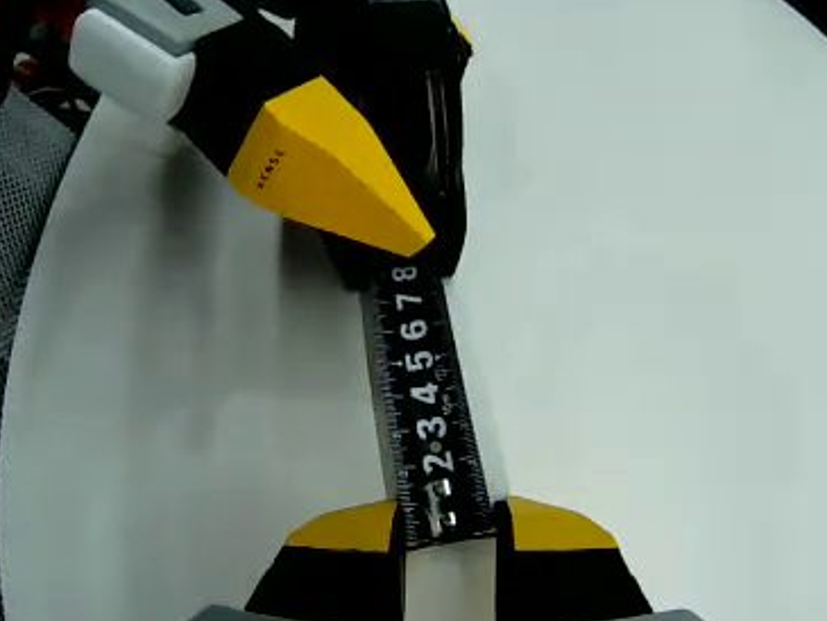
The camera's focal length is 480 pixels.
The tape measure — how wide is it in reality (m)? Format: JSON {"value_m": 0.023}
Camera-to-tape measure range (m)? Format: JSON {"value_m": 0.120}
